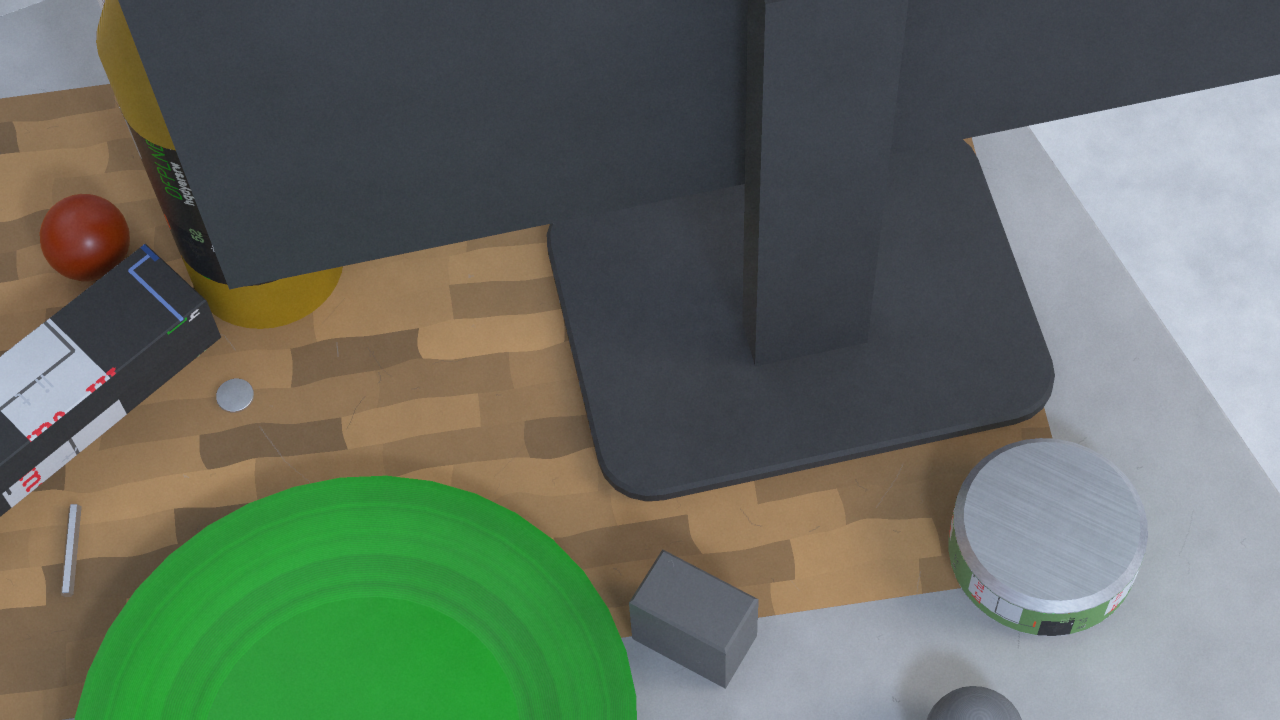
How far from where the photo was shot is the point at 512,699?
942mm

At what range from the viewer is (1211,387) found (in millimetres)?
1824

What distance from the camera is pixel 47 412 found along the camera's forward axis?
984 millimetres

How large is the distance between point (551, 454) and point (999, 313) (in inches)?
8.83

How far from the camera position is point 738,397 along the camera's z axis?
39.60 inches

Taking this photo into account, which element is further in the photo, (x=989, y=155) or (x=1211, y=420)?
(x=989, y=155)

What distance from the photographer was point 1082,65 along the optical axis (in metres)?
0.91

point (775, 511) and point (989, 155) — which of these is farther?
point (989, 155)

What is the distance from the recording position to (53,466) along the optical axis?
1004mm

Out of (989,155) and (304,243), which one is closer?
(304,243)

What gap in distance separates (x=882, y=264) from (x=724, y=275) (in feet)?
0.25

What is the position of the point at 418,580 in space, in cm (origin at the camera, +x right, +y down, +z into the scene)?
(-10.0, 10.0, 96.8)

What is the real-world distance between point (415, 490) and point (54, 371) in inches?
7.06

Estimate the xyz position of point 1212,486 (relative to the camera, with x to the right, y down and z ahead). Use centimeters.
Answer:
(26.4, 5.8, 98.7)

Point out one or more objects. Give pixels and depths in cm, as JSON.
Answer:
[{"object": "ball", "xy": [84, 237], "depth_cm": 102.8}, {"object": "monitor", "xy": [671, 116], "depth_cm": 87.1}]

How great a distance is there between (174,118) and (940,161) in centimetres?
41.9

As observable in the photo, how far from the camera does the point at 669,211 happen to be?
1058 millimetres

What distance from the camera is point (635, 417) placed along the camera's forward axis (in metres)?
1.00
